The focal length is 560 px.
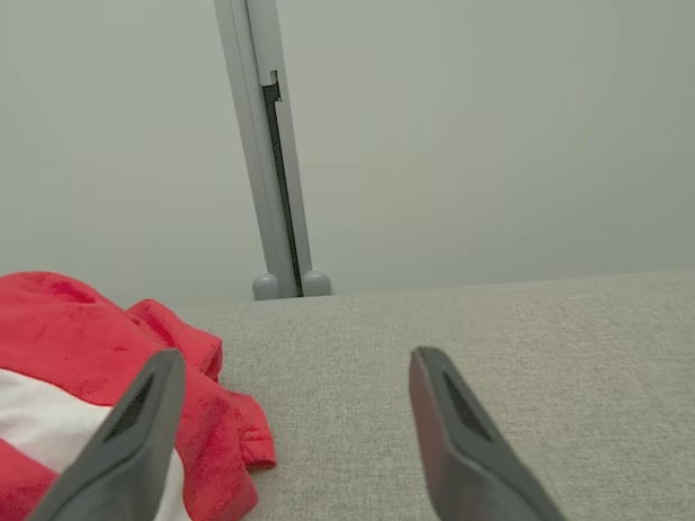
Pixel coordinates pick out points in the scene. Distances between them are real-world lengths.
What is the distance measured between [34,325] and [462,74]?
0.559 m

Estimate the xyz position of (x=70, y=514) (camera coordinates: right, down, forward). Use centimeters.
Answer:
(-3.4, 3.2, 6.5)

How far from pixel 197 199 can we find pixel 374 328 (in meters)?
0.426

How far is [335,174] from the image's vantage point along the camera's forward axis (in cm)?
69.9

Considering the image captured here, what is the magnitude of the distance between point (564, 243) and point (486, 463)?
691 millimetres

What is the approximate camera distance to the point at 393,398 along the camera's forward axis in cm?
29.2

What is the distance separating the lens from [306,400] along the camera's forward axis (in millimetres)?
298

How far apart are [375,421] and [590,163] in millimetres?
521

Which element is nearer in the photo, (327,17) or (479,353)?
(479,353)

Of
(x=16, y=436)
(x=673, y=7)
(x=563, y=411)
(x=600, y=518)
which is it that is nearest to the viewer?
(x=16, y=436)

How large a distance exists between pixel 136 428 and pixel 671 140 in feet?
2.378

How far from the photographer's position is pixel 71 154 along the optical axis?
69.2cm

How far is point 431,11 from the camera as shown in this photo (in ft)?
2.030

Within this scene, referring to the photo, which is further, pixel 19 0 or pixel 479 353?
pixel 19 0

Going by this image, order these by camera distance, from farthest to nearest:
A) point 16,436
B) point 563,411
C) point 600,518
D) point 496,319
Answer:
point 496,319 → point 563,411 → point 600,518 → point 16,436

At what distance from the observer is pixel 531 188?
69.7 centimetres

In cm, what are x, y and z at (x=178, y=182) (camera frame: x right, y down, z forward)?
(-21.9, -10.1, 70.7)

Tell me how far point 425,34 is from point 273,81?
179mm

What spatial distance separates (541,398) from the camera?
284 mm

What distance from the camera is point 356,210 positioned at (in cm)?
71.7

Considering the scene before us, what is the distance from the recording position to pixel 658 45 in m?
0.626

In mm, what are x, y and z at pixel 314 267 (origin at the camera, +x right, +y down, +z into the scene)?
(-45, 9, 753)

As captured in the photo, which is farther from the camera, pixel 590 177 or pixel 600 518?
pixel 590 177
